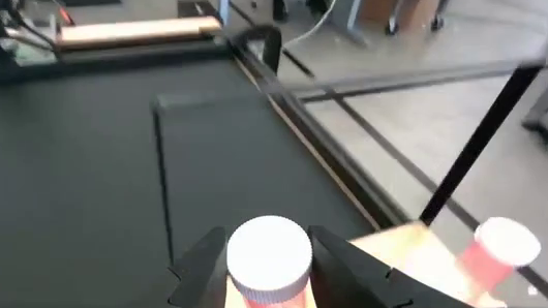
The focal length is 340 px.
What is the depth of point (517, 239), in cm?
17.9
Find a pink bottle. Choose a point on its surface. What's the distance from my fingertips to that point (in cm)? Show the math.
Where the fingertips would meet: at (265, 238), depth ≈ 10.9 cm
Pink bottle: at (269, 247), depth ≈ 10.0 cm
Forward = object depth - fingertip depth = 10.0 - 10.9 = -0.9 cm
Right of the fingertips ≈ 0.0 cm
Down from the fingertips ≈ 0.1 cm
Straight-line distance = √(forward² + right² + down²) = √((-0.9)² + 0.0² + 0.1²) = 0.9 cm
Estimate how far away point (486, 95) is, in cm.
238.6
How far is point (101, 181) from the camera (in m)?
0.340
